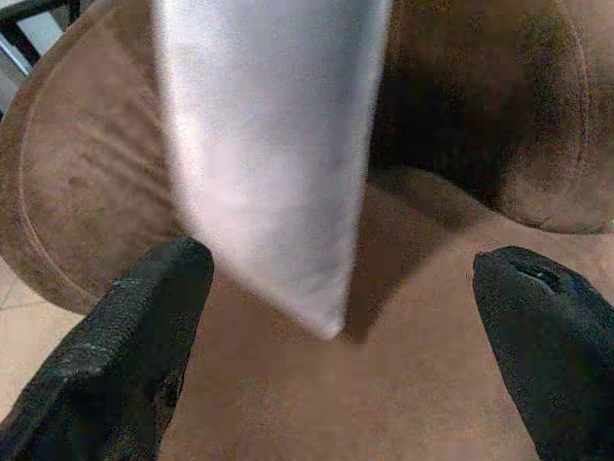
- I want to know how far the surface at (283, 425) is from the surface at (590, 246). (in inches) Return JSON.
- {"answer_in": 17.2}
- Which one is more in the foreground, the surface at (150, 423) or the surface at (61, 90)? Return JSON.
- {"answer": "surface at (150, 423)"}
- I want to know how far the surface at (386, 248) is from the surface at (356, 412). (in inches) Return JSON.
- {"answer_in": 8.6}
- What is the true 3D distance from the surface at (61, 90) to the surface at (150, 423) (inches)? Return JSON.
- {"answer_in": 25.8}
- Estimate depth: the surface at (283, 425). (in inches) Return JSON.
- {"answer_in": 18.3}
- Depth-wise, how much farther is the surface at (386, 248) than the surface at (356, 412) (inches)? Return JSON.
- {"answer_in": 4.9}
- Quick one: depth of the surface at (590, 246) (inches)? Return JSON.
- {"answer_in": 20.7}
